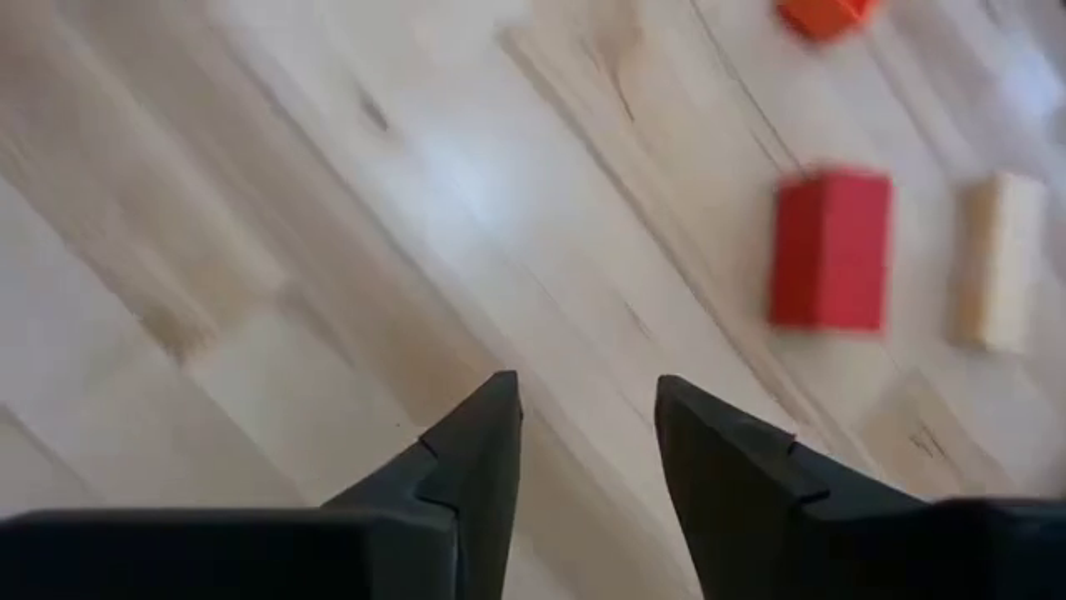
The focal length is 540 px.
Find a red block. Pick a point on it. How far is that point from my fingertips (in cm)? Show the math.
Where the fingertips would meet: pixel (597, 395), depth ≈ 10.9 cm
Red block: pixel (828, 247), depth ≈ 19.4 cm
Forward = object depth - fingertip depth = 19.4 - 10.9 = 8.5 cm
Right of the fingertips ≈ 9.1 cm
Down from the fingertips ≈ -3.8 cm
Distance = sqrt(forward^2 + right^2 + down^2) = sqrt(8.5^2 + 9.1^2 + (-3.8)^2) = 13.0 cm
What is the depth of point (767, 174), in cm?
22.2
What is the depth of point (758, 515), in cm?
6.5
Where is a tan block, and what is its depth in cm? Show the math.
Location: (998, 260)
Edges: (988, 352), (1007, 172)
Size in the image = sqrt((1007 - 988)^2 + (352 - 172)^2) = 181 px
Actual size ≈ 8.1 cm
Depth = focal length * actual size / size in the image = 540 * 8.1 / 181 = 24.2 cm
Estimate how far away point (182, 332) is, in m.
0.176
